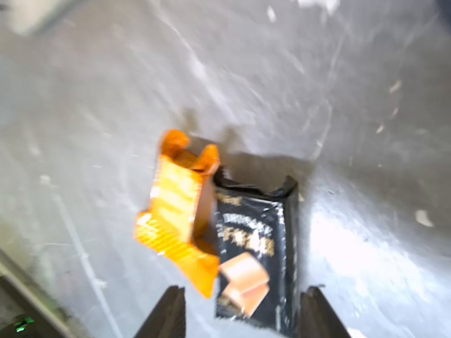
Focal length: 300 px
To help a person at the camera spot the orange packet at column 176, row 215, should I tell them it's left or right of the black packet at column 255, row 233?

Left

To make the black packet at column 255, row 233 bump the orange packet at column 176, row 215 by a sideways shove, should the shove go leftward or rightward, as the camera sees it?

Leftward

